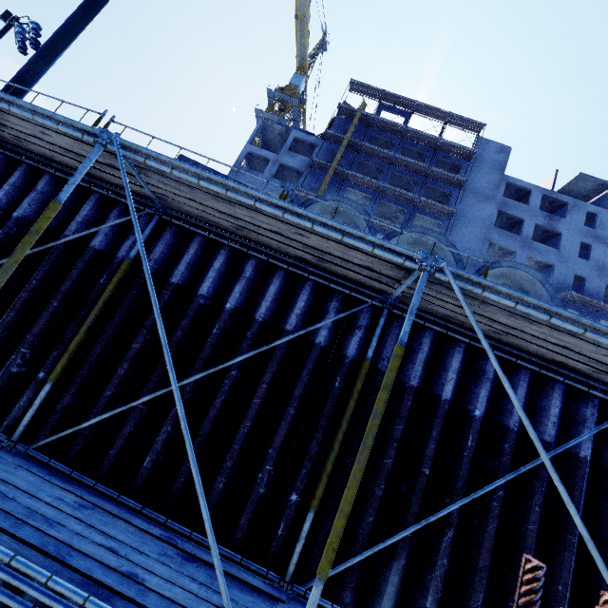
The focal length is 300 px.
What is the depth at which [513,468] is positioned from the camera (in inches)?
169

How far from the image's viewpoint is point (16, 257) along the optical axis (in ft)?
10.3

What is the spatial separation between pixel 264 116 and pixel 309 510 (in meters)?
56.1

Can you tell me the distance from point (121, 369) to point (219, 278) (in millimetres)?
1951

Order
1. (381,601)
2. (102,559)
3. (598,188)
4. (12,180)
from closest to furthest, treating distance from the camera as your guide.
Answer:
(102,559) < (381,601) < (12,180) < (598,188)

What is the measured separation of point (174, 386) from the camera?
279cm

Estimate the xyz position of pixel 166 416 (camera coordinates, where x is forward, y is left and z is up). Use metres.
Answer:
(4.30, 1.94, -1.59)

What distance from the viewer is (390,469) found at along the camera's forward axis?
416 cm

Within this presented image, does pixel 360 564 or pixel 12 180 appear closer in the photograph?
pixel 360 564

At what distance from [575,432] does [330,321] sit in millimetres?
3855

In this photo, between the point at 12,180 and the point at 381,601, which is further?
the point at 12,180

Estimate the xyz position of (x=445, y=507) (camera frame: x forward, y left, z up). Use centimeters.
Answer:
(407, -189, -273)

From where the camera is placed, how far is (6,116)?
14.3ft

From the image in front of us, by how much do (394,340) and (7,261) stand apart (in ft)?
15.7

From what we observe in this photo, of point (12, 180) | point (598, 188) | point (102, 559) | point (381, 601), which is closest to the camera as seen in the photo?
point (102, 559)

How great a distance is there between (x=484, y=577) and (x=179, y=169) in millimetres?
6351

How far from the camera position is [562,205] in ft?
113

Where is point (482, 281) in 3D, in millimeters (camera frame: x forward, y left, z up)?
(3172, -1859, 233)

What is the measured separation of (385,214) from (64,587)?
123 feet

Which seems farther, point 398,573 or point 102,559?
point 398,573

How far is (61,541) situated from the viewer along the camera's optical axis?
114 inches

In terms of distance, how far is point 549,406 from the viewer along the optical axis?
442 cm

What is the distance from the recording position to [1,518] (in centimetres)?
286
